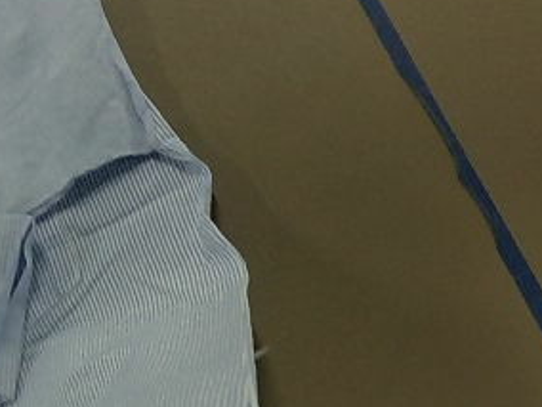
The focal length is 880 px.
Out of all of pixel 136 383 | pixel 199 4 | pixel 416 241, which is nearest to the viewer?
pixel 136 383

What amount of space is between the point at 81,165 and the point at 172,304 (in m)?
0.09

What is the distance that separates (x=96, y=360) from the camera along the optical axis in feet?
1.46

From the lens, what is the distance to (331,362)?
1.465ft

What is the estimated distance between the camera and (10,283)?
0.46 metres

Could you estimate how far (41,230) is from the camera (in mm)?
467

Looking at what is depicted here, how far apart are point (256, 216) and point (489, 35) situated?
0.511 feet

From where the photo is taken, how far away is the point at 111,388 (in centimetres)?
42.9

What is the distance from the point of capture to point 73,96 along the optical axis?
48.4 centimetres

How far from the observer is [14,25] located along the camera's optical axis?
49.4cm

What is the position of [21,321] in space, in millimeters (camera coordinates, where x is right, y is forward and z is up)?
(-131, 456, -63)

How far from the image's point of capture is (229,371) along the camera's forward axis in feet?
1.40

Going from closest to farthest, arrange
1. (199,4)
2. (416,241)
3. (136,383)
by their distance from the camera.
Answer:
(136,383) → (416,241) → (199,4)

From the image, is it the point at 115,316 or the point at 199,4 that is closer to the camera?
the point at 115,316

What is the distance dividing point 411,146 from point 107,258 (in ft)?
0.56

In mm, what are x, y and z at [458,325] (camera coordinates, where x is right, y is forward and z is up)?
(93, 448, -61)

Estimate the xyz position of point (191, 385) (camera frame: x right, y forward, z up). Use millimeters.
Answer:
(-38, 424, -88)

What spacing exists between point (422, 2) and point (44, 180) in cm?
22.5

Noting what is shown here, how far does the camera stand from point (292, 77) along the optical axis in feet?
1.58

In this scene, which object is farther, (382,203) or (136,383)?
(382,203)

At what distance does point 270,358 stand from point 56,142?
165 millimetres

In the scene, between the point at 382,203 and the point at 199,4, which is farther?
the point at 199,4

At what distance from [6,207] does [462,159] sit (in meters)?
0.24
